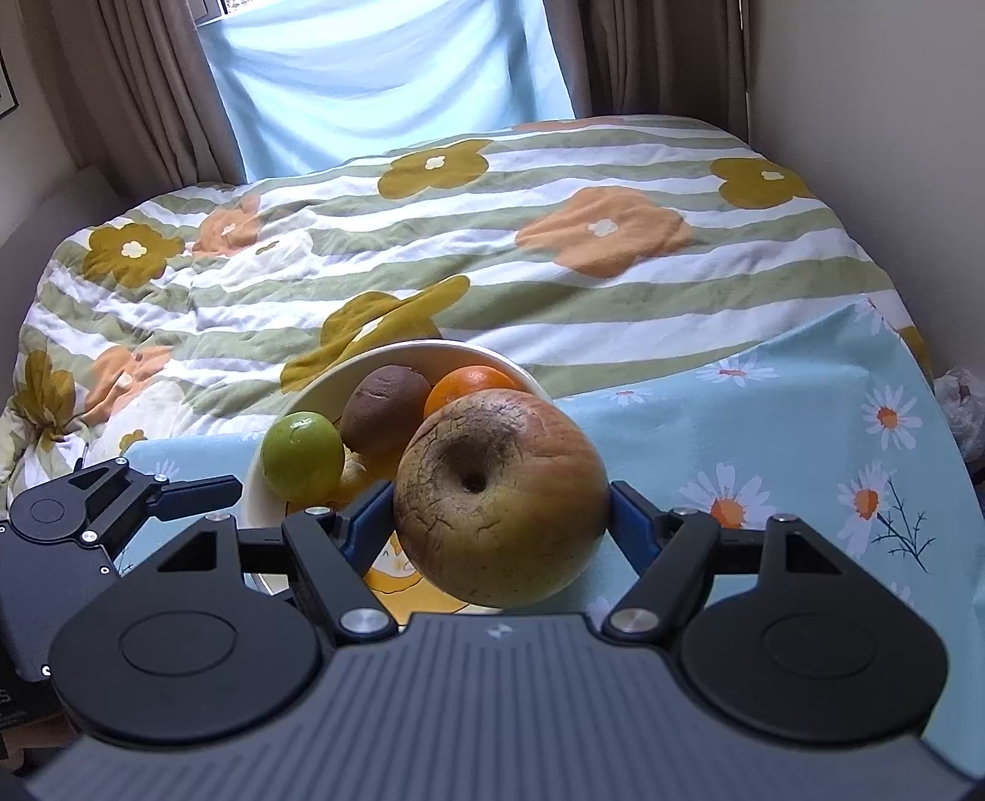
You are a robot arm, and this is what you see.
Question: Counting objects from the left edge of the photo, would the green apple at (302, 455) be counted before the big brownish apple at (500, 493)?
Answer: yes

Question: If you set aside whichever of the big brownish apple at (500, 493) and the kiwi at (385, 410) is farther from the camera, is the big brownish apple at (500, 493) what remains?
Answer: yes

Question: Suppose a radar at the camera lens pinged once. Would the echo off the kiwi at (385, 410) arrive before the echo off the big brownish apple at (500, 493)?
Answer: no

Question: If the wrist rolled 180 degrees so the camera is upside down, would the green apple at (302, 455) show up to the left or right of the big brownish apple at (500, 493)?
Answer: right

